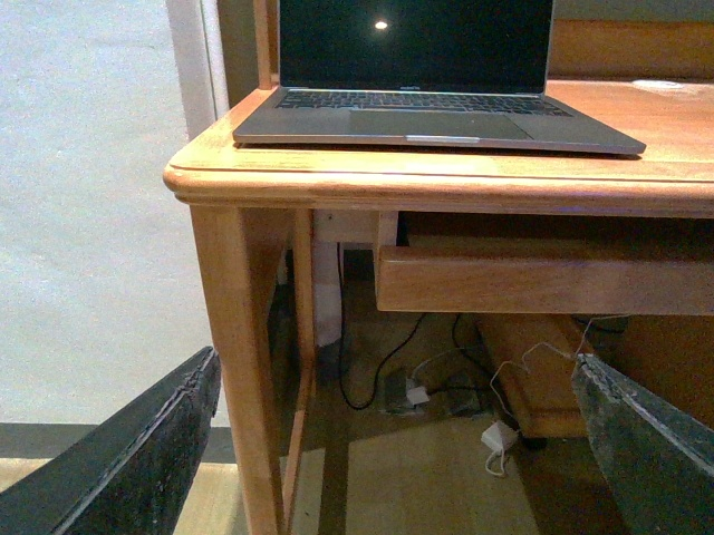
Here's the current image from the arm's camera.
[request] When you look at this photo, can you tell me which of the two, the spot at (x=249, y=304) or the spot at (x=233, y=42), is positioned farther away from the camera that took it?
[reply] the spot at (x=233, y=42)
[request] How far is the spot at (x=189, y=113) from where the picture was taken?
[reply] 56.5 centimetres
[request] I'd like the distance from the camera to the spot at (x=387, y=478).
[reply] 97.6 centimetres
